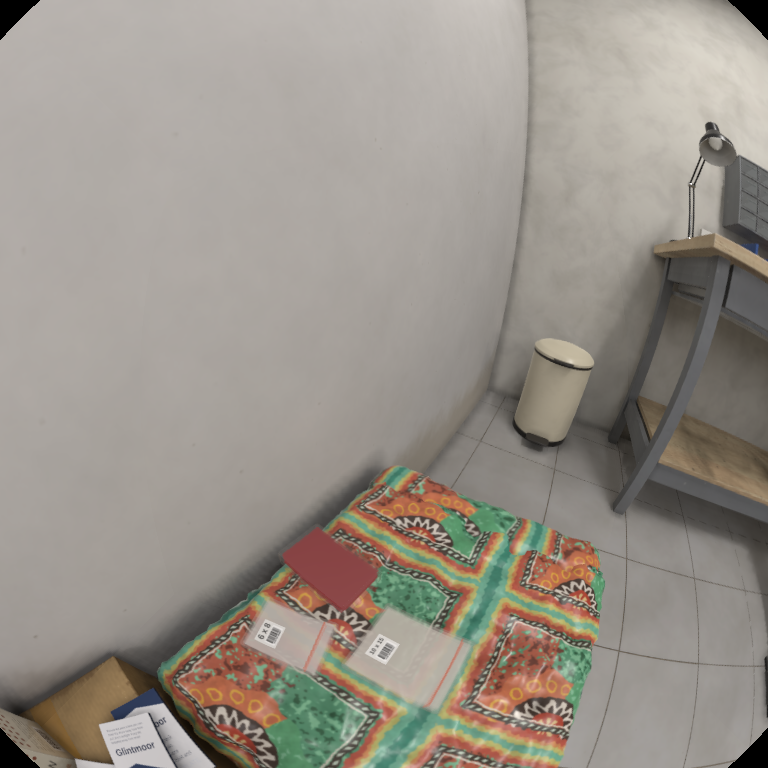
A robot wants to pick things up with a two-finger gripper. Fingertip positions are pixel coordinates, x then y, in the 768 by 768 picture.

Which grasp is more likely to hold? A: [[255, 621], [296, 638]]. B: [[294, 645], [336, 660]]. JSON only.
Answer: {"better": "A", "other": "misses"}

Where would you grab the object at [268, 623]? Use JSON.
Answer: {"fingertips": [[253, 627], [291, 645]]}

